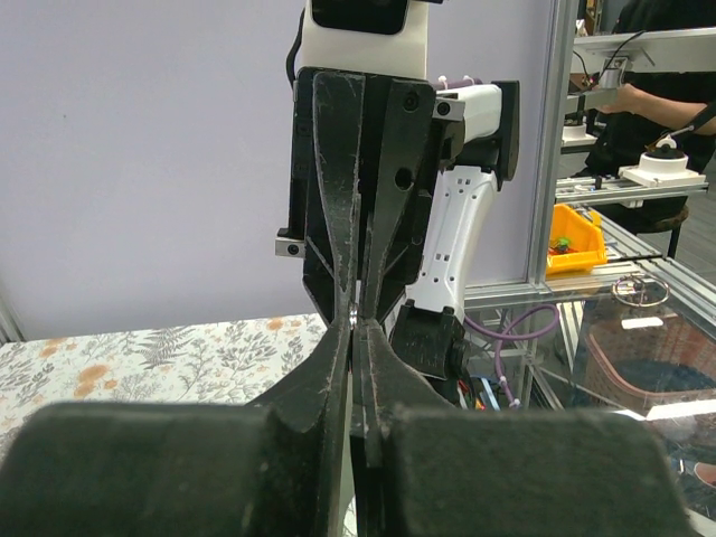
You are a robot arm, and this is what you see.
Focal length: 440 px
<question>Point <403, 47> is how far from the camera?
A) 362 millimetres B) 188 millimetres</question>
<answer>B</answer>
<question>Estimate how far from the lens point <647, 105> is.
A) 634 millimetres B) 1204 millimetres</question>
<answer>B</answer>
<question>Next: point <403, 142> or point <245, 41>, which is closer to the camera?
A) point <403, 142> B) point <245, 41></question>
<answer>A</answer>
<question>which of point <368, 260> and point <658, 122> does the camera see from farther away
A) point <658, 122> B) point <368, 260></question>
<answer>A</answer>
